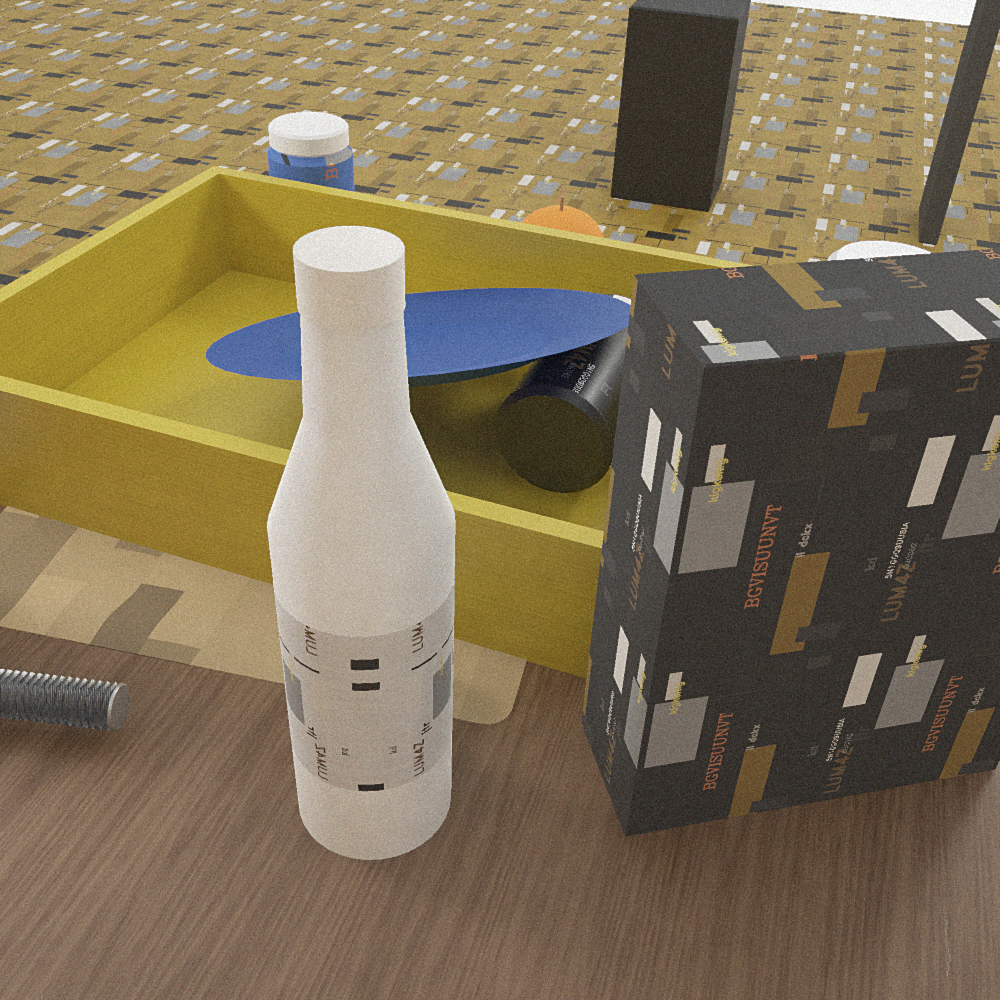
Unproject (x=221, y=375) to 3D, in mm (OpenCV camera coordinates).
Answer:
(-173, -77, 685)

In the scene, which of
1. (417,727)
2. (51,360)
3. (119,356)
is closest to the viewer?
(417,727)

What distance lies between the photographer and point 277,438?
2.070 feet

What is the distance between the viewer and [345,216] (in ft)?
2.443

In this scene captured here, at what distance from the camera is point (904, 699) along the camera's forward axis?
41.3 cm

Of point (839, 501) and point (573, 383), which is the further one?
point (573, 383)

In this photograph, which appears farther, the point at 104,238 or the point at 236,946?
the point at 104,238

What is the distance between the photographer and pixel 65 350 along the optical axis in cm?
65.7

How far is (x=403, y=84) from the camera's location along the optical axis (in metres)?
3.476

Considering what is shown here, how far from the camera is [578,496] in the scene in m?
0.597

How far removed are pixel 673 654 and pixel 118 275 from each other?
475 millimetres

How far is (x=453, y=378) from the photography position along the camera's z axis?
0.538 meters

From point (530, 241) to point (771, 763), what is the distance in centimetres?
40.0

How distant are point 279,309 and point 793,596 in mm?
493

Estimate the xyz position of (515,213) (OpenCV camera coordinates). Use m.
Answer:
(0.038, -0.694, 2.669)

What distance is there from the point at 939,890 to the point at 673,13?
2.426 m

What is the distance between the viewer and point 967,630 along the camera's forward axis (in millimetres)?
397
